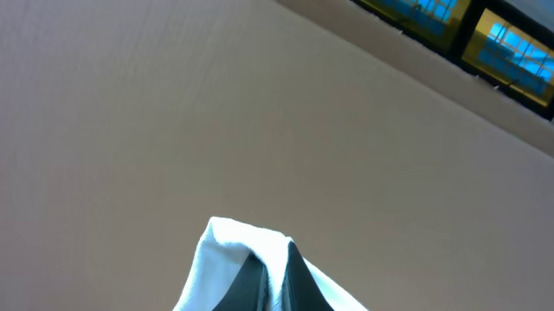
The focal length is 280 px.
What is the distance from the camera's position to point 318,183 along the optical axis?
0.950ft

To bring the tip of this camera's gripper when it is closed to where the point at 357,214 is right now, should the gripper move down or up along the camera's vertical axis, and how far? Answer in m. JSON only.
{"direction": "down", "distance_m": 0.030}

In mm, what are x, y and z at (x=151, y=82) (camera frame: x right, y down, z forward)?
(-113, -66, 249)

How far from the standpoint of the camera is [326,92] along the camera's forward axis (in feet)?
0.897

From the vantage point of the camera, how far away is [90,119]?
247 mm

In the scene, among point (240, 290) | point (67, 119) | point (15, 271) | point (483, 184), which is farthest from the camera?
point (483, 184)

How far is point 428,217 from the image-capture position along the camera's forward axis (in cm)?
32.1

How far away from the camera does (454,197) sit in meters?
0.321

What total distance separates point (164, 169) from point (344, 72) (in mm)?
196

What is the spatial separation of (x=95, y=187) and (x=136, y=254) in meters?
0.077

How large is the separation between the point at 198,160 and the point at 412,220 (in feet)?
0.804

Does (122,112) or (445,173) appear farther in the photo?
(445,173)

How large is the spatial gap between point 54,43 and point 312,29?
0.223 meters

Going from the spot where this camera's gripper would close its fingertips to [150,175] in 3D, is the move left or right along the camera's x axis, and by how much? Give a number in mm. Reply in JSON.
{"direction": "left", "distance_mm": 119}

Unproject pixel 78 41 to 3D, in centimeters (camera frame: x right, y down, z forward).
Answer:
(-16.9, -9.7, 23.6)

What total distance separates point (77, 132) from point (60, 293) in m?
0.163

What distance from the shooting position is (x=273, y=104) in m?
0.268

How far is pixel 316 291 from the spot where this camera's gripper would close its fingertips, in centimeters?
3.4

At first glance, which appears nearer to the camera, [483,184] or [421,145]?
[421,145]

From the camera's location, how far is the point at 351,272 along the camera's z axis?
0.316 meters

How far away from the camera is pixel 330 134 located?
0.923 ft

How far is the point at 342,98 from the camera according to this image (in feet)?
0.909

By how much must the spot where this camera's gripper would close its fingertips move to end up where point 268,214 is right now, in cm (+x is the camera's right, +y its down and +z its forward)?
(-0.8, 2.6, 19.2)

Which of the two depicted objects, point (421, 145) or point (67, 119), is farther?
point (421, 145)

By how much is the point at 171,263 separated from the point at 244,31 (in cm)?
23.7

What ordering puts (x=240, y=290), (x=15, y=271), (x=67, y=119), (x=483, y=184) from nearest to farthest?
(x=240, y=290) → (x=67, y=119) → (x=15, y=271) → (x=483, y=184)

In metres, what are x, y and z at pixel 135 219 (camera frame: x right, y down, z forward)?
(-0.137, 0.061, 0.270)
